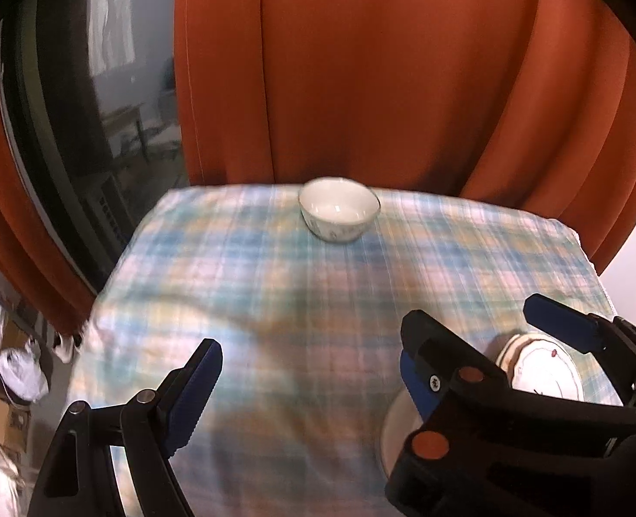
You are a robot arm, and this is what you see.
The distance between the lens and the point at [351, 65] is 35.3 cm.
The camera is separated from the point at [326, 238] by 39.9 cm.
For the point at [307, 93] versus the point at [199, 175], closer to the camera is the point at [307, 93].
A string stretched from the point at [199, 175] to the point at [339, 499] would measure 61.3 cm.
